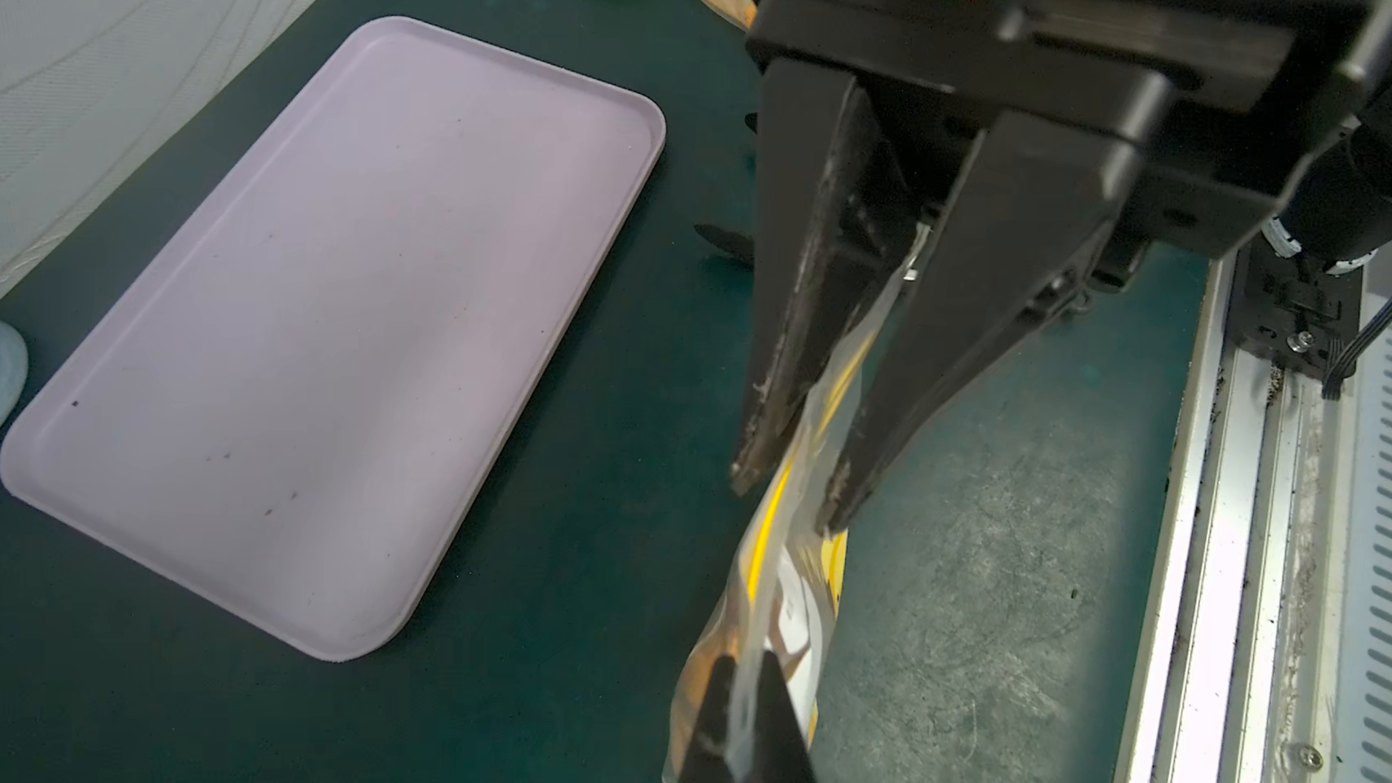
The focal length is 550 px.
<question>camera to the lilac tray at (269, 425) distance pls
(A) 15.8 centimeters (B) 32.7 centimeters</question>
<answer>B</answer>
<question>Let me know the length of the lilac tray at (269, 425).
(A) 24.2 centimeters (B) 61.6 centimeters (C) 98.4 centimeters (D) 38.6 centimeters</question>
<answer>D</answer>
